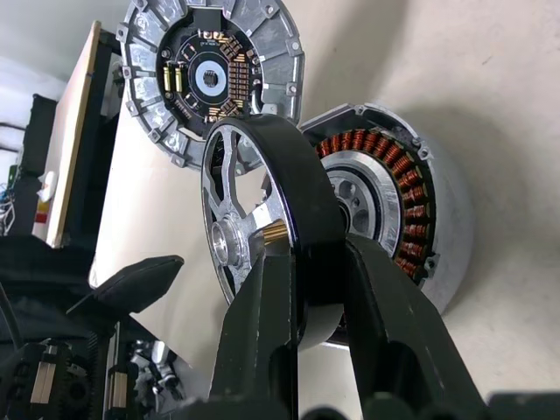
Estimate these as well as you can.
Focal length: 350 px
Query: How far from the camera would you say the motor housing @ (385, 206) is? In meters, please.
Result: 0.122 m
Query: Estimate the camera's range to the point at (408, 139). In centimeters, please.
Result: 11.9 cm
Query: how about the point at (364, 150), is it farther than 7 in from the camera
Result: No
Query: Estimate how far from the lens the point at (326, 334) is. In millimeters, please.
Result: 93 mm
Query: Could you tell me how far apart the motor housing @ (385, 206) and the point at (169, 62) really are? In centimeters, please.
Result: 11.1 cm
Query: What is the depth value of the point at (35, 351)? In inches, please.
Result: 6.3 in
